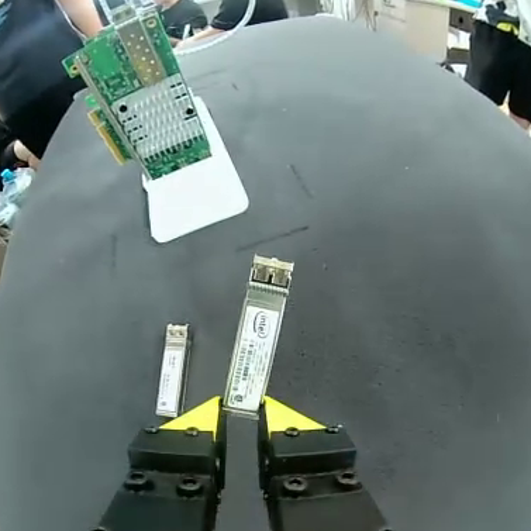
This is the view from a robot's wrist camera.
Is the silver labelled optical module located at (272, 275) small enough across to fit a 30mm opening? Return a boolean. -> True
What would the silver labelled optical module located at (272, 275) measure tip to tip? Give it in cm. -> 5.6cm, roughly.
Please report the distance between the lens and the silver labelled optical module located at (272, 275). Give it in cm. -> Roughly 10.2cm from the viewpoint.
